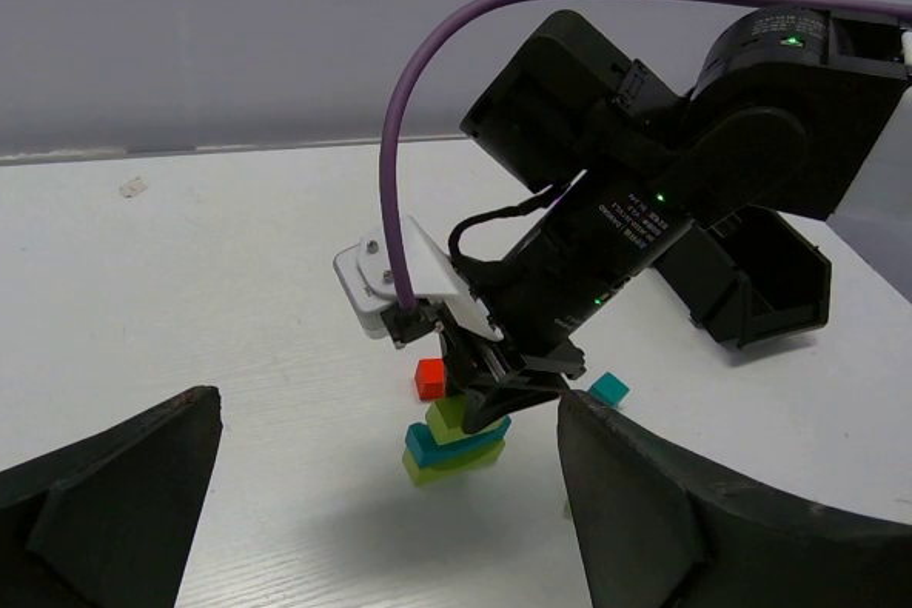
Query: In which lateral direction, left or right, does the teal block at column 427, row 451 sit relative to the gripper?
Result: right
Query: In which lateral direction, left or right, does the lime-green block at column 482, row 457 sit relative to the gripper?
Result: right
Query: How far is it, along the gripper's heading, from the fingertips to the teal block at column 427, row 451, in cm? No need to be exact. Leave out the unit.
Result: 13
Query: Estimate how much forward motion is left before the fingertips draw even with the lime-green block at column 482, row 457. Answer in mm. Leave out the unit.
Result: 145
